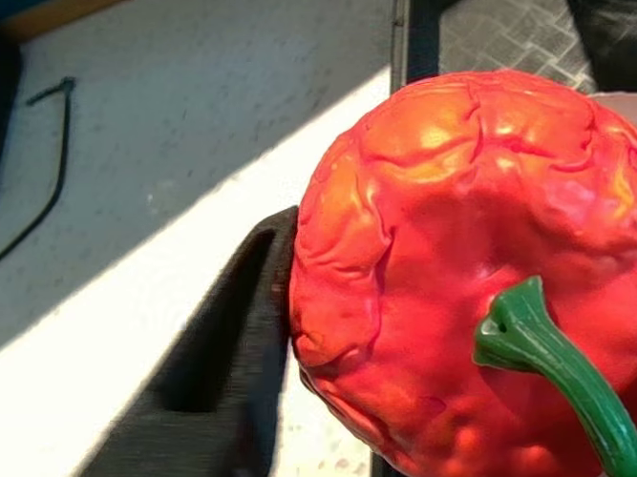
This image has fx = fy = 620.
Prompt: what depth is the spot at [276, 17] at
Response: 0.271 metres

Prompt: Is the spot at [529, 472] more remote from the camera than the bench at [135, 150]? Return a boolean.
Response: false

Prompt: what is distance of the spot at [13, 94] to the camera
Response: 0.335 metres

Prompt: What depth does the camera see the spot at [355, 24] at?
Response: 0.247 metres

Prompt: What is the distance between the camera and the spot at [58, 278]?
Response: 0.276 metres

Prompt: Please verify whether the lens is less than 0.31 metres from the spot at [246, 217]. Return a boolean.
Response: true

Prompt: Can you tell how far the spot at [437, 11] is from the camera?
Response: 0.217 metres

